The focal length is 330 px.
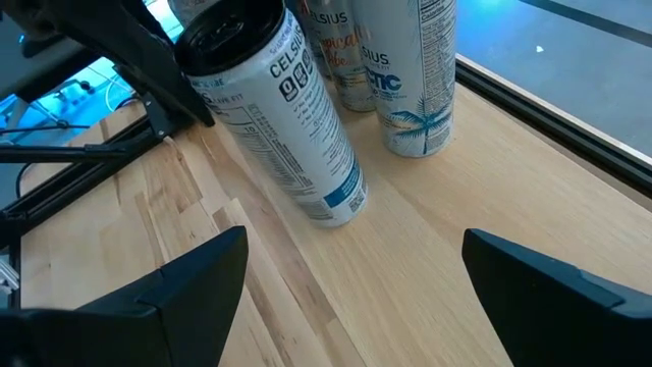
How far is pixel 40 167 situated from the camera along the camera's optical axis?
0.665 meters

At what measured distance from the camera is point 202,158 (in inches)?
21.87

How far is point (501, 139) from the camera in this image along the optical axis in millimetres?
255

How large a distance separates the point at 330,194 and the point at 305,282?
0.214 metres

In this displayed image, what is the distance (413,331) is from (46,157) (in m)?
0.613

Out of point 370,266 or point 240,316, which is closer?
point 370,266

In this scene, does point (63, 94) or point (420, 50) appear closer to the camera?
point (420, 50)

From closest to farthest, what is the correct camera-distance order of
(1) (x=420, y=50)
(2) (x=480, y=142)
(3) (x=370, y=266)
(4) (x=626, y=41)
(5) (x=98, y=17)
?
(5) (x=98, y=17)
(1) (x=420, y=50)
(3) (x=370, y=266)
(2) (x=480, y=142)
(4) (x=626, y=41)

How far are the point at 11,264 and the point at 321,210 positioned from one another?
62.2 centimetres

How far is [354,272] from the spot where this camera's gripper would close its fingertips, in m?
0.131

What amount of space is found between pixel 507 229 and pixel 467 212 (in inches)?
1.09

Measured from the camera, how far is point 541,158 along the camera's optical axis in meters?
0.238

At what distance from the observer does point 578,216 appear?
0.211m

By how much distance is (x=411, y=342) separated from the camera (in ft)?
0.657

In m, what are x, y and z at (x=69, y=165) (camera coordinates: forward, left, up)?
(0.614, 0.494, 0.033)

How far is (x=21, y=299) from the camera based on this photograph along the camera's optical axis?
0.502 metres

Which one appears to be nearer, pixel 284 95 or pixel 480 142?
pixel 284 95

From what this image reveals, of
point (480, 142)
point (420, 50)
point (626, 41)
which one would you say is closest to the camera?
point (420, 50)

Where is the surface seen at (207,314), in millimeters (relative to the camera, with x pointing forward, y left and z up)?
(77, 29, -31)

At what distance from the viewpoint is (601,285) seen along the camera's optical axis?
0.068 metres

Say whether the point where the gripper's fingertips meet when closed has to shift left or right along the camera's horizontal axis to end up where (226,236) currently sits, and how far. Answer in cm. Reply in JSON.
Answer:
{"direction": "left", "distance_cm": 4.1}

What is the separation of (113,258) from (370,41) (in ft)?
1.668

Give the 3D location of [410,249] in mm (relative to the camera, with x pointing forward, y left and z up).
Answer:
(230, -54, -46)

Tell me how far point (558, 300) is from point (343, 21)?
21.4cm

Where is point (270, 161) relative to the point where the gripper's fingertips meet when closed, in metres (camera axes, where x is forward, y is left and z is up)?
(0.069, 0.044, 0.030)

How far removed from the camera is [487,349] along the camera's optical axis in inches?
7.38

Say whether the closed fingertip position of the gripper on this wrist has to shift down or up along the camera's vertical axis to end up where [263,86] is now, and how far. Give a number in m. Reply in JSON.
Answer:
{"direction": "up", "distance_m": 0.059}
